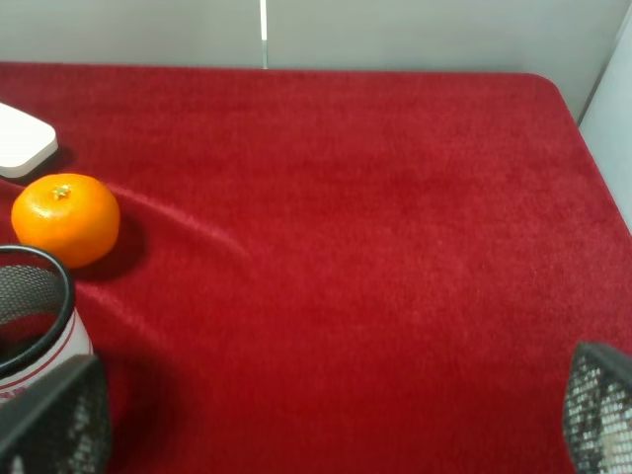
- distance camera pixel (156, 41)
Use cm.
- 66.3 cm
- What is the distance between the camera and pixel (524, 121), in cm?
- 62.8 cm
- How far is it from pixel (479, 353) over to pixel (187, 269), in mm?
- 232 mm
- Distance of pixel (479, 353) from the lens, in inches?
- 17.4 in
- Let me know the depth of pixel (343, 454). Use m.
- 0.386 m
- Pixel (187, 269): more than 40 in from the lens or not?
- no
